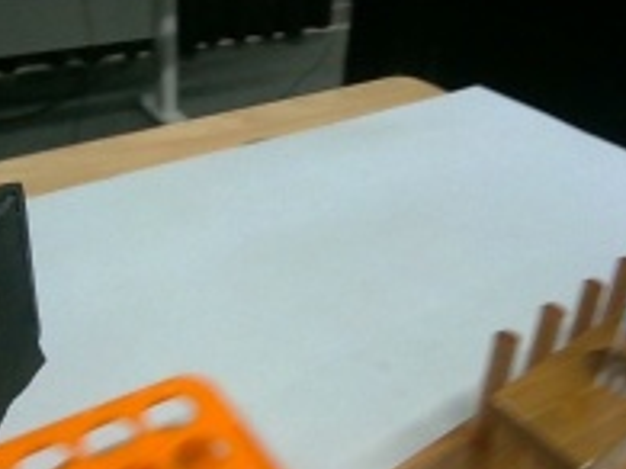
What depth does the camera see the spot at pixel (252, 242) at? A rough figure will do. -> 44 cm
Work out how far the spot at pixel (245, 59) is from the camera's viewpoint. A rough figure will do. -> 253 cm
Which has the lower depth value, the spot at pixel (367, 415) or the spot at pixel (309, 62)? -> the spot at pixel (367, 415)
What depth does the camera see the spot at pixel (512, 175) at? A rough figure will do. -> 55 cm
